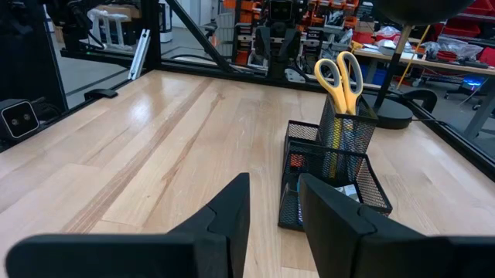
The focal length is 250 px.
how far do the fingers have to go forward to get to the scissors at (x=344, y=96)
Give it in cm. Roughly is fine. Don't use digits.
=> twenty-two centimetres
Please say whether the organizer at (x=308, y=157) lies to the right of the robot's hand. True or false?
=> true
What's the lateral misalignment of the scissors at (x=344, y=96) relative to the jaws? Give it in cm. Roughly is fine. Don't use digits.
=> right: eleven centimetres
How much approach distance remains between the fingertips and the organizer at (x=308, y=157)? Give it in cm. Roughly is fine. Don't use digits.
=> twenty-one centimetres
